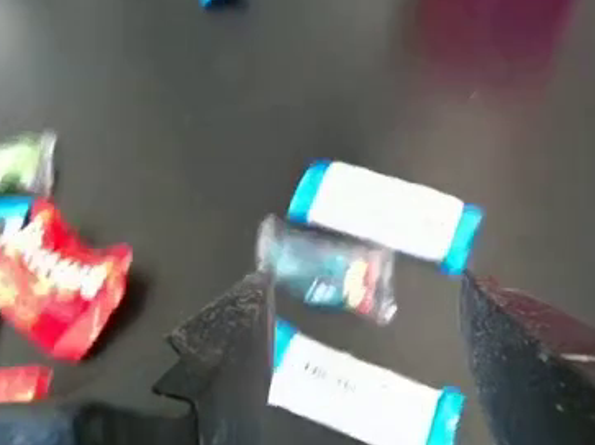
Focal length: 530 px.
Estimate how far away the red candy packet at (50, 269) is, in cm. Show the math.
Real size ≈ 6.1 cm
Opposite edges: (10, 236), (109, 317)
Size in pixels = √((109 − 10)² + (317 − 236)²) = 128 px
Depth = focal length × real size ÷ size in pixels = 530 × 6.1 ÷ 128 = 25.3 cm
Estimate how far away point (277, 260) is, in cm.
27.0
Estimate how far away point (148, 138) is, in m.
0.306
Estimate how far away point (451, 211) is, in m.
0.273
